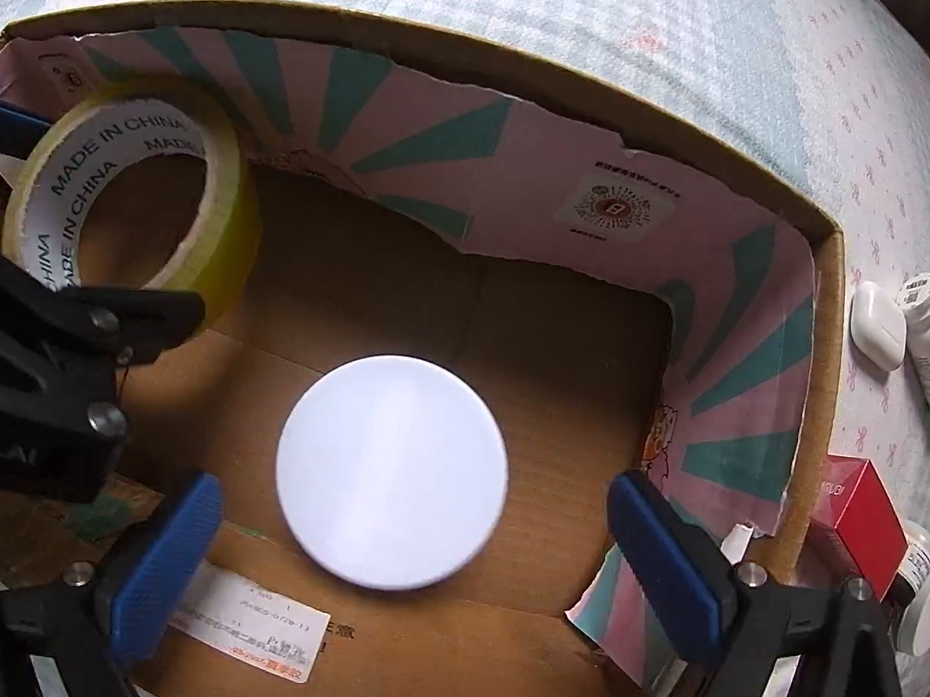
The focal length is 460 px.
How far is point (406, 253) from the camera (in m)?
0.178
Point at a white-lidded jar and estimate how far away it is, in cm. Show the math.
Position in the image: (391, 470)
Edges: (274, 473), (509, 473)
Span in pixels = 509 − 274 = 235 px
Actual span ≈ 7.2 cm
Distance = focal length × actual span / span in pixels = 460 × 7.2 / 235 = 14.1 cm
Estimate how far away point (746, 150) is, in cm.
18.2
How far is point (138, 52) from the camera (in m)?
0.110
